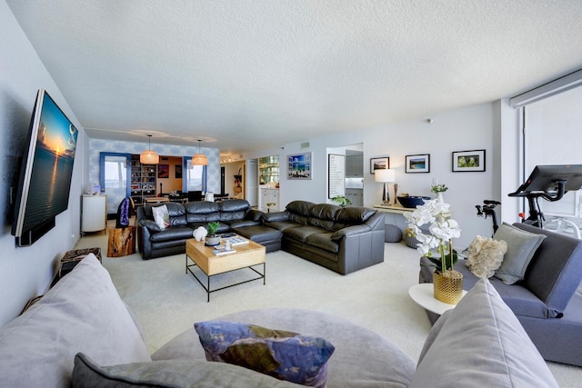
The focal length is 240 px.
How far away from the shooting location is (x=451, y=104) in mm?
3961

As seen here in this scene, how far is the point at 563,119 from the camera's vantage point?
11.9 ft

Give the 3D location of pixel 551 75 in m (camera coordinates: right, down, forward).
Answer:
(3.08, -1.40, 2.88)

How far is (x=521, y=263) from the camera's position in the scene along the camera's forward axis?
76.1 inches

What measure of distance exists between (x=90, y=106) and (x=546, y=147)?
7.27 m

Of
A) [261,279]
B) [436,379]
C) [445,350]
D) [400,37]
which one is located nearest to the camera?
[436,379]

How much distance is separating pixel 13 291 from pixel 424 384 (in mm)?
2489

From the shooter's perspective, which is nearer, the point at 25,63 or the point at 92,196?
the point at 25,63

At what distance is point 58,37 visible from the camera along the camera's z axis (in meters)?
2.09

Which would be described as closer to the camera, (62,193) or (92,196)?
(62,193)

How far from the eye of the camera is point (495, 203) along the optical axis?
10.3 ft

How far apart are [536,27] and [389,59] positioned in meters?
1.12

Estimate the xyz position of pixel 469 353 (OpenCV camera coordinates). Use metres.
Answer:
(0.42, 0.37, 0.57)

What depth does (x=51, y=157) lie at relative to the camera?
1841mm

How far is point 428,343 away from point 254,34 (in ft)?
7.82

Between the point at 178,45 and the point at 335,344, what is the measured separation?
265 cm

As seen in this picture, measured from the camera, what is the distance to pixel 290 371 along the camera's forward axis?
639 millimetres

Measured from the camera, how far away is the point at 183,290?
2.81 meters

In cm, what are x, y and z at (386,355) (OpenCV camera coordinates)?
(44, 76, 114)

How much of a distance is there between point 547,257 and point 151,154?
6997mm

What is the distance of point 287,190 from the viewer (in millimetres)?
7977

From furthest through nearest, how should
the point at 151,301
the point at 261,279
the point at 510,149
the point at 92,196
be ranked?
the point at 92,196, the point at 510,149, the point at 261,279, the point at 151,301

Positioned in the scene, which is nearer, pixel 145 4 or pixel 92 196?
pixel 145 4
